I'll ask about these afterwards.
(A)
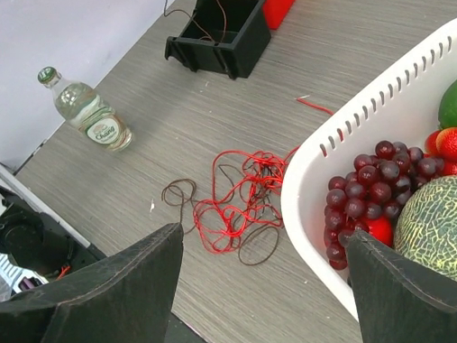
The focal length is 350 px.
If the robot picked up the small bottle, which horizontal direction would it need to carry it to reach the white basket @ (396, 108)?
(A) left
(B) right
(B)
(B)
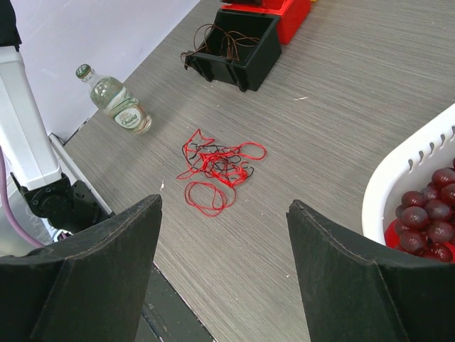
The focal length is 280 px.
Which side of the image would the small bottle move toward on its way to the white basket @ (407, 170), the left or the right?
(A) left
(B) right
(B)
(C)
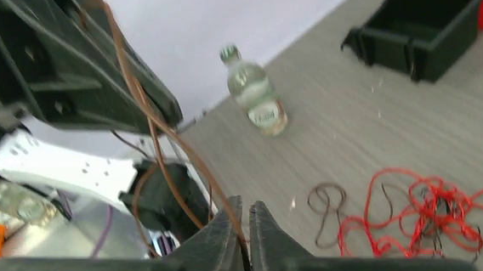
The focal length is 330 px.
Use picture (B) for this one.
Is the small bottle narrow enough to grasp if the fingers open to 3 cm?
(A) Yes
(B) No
(B)
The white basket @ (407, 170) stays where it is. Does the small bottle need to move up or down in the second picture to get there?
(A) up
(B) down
(B)
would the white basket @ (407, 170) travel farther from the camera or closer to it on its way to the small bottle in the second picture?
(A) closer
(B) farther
(B)
